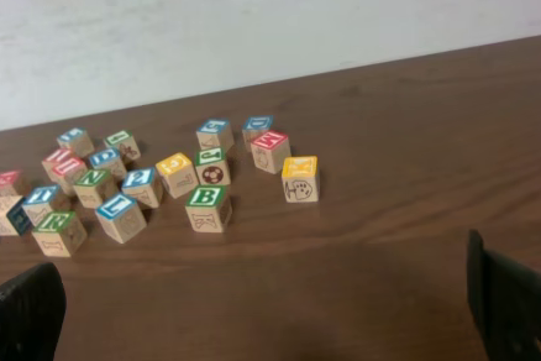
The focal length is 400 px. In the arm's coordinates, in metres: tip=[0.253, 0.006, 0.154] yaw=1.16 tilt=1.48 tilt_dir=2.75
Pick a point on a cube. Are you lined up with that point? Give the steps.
Cube: pixel (119, 213)
Spot straight below the gripper: below the image
Gap right in the image ~ -0.153 m
Gap up in the image ~ 0.216 m
Image right, in the arm's axes = (cos(yaw), sin(yaw)) = (cos(1.16), sin(1.16)) = (0.399, 0.917)
Image up, in the arm's axes = (-sin(yaw), cos(yaw)) = (-0.917, 0.399)
Move = gap right * image right + gap up * image up = -0.153 * (0.399, 0.917) + 0.216 * (-0.917, 0.399) = (-0.259, -0.054) m
New position = tip + move = (0.253, 0.006) + (-0.259, -0.054) = (-0.006, -0.048) m
Length of the move = sqrt((-0.259)**2 + (-0.054)**2) = 0.265 m
Lined up (within 0.02 m)? 0.265 >= 0.02, so no
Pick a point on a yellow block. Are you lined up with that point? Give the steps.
Yellow block: pixel (300, 166)
Spot straight below the gripper: below the image
Gap right in the image ~ 0.014 m
Gap up in the image ~ 0.246 m
Image right, in the arm's axes = (cos(yaw), sin(yaw)) = (cos(1.16), sin(1.16)) = (0.399, 0.917)
Image up, in the arm's axes = (-sin(yaw), cos(yaw)) = (-0.917, 0.399)
Move = gap right * image right + gap up * image up = 0.014 * (0.399, 0.917) + 0.246 * (-0.917, 0.399) = (-0.220, 0.111) m
New position = tip + move = (0.253, 0.006) + (-0.220, 0.111) = (0.033, 0.117) m
Length of the move = sqrt((-0.220)**2 + 0.111**2) = 0.246 m
Lined up (within 0.02 m)? 0.246 >= 0.02, so no
